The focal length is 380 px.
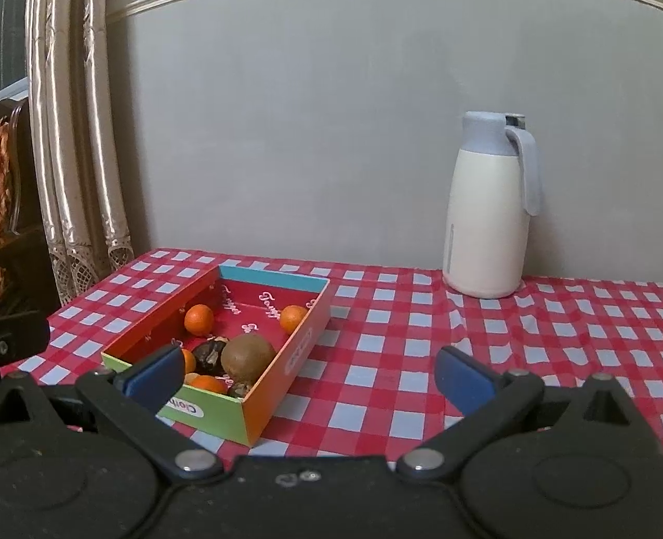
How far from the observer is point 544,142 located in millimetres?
540

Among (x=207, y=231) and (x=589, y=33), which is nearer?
(x=589, y=33)

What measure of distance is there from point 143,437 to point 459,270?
20.57 inches

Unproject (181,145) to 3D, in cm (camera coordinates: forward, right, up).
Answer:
(69.9, -29.7, 24.6)

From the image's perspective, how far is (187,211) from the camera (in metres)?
0.752

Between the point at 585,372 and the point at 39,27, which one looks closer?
the point at 585,372

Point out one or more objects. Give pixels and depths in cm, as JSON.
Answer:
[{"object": "grey lid", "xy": [484, 134], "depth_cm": 45.7}, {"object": "kiwi", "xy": [247, 356], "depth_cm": 35.6}, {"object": "box", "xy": [292, 360], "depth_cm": 36.9}]

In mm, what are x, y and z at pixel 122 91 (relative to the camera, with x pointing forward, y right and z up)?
(680, -446, 383)

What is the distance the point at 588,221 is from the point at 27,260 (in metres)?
1.156

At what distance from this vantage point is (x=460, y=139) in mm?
577

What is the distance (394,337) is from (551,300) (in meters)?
0.261

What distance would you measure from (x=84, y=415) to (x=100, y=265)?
0.790 m

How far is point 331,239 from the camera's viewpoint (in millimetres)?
698

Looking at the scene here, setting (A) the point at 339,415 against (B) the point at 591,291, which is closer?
(A) the point at 339,415

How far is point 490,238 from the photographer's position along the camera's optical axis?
0.492 m

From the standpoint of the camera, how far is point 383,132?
1.982 feet

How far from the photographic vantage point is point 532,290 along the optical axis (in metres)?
0.534

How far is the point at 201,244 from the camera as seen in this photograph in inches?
30.44
